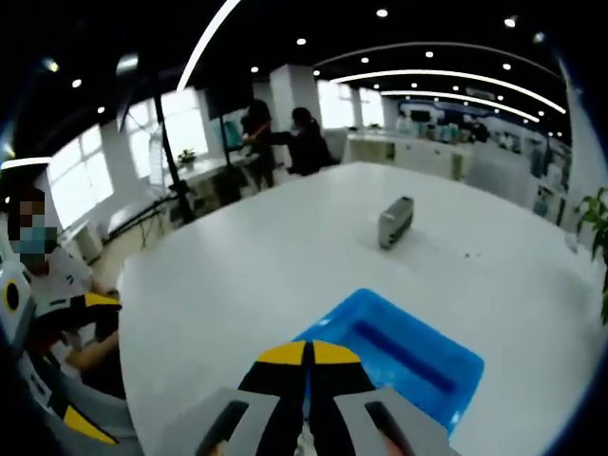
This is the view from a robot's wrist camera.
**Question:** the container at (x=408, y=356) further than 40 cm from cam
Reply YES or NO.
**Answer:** NO

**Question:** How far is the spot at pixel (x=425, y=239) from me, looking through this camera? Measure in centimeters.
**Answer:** 36.7 cm

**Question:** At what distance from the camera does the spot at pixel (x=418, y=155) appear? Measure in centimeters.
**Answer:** 197.1 cm

